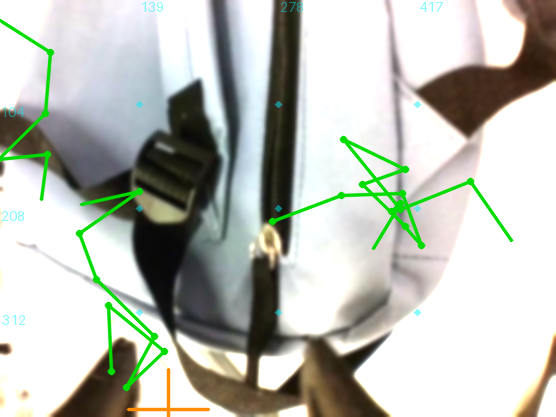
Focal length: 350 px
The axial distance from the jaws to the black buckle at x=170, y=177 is 6.9 cm.
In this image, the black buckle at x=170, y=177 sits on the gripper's left.
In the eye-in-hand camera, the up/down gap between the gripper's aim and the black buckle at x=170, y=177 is 2.3 cm up.
